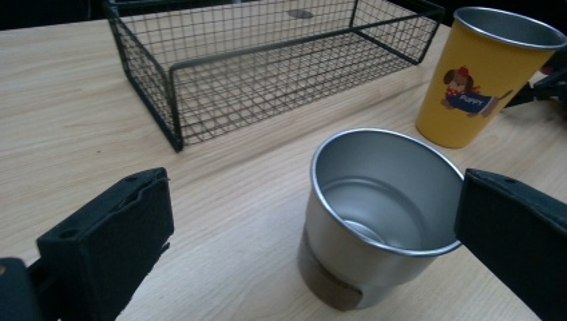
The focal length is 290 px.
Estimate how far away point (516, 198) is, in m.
0.067
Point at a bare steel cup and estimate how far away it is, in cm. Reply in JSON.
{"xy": [379, 214], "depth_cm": 19.8}
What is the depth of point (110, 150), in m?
0.247
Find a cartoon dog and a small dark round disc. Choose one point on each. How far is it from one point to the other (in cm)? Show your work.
Cartoon dog: at (470, 102), depth ≈ 25.5 cm
Small dark round disc: at (300, 14), depth ≈ 52.5 cm
Difference in the image plane ≈ 25.3 cm
Depth difference = 52.5 - 25.5 = 27.0 cm
Straight-line distance = √(difference in the image plane² + depth difference²) = √(25.3² + 27.0²) = 37.0 cm
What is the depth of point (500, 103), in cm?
25.4
